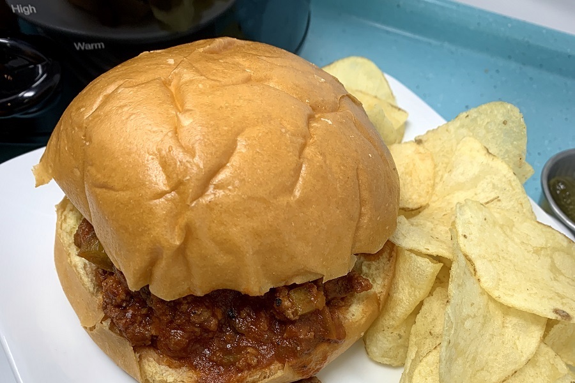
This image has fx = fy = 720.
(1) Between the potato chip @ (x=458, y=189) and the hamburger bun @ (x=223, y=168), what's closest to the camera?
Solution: The hamburger bun.
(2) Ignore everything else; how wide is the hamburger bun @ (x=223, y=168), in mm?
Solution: About 101 millimeters.
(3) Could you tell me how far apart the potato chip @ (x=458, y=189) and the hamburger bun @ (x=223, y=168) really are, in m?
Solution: About 0.109 meters.
